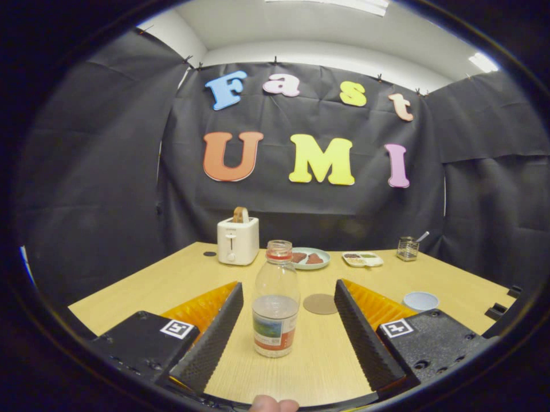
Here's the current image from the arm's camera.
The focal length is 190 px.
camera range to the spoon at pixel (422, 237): 59.9 cm
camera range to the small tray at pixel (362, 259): 63.9 cm
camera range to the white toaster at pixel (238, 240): 60.7 cm
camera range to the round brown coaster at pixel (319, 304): 37.9 cm
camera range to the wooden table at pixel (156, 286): 39.1 cm
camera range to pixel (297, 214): 88.2 cm
